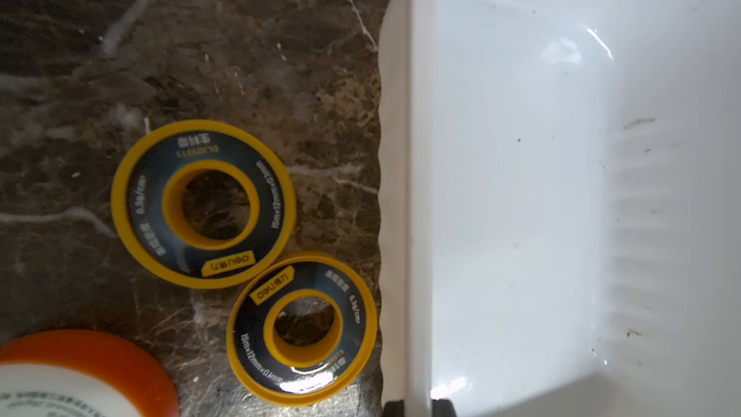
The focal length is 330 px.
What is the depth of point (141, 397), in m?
0.108
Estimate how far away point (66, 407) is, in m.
0.099
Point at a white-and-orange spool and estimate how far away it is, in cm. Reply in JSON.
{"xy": [78, 383], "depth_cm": 9.9}
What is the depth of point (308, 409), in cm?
15.0
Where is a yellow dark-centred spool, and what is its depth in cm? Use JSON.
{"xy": [188, 148], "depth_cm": 11.0}
